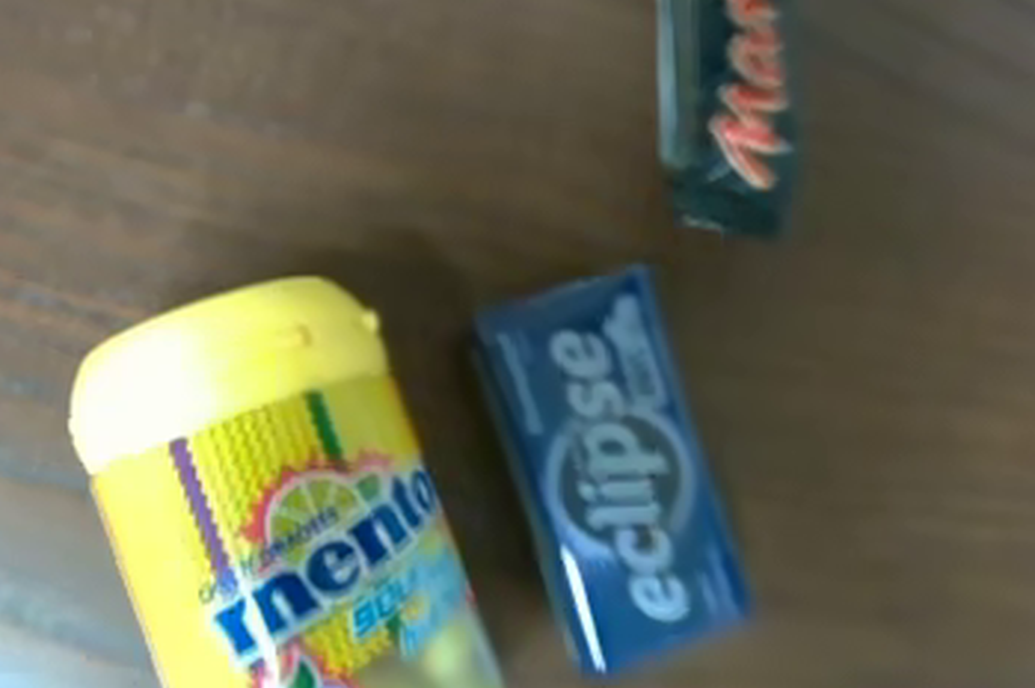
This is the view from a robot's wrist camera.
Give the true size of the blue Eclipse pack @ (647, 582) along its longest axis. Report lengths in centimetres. Probably 7.6 centimetres.
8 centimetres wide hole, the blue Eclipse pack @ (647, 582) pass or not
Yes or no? yes
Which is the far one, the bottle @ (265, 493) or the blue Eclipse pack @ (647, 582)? Farther: the blue Eclipse pack
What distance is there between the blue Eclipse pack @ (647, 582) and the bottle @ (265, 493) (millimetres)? My estimate is 81 millimetres.
